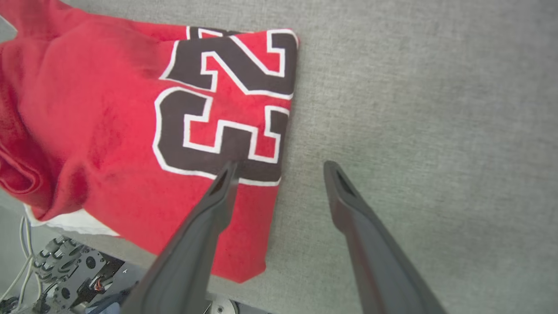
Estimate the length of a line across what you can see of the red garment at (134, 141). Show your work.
Actual span ≈ 14.1 cm
Endpoints: (122, 236), (149, 23)
Apparent span = √((149 - 122)² + (236 - 23)²) = 215 px
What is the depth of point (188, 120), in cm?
10.8
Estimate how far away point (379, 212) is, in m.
0.132
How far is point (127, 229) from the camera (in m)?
0.131
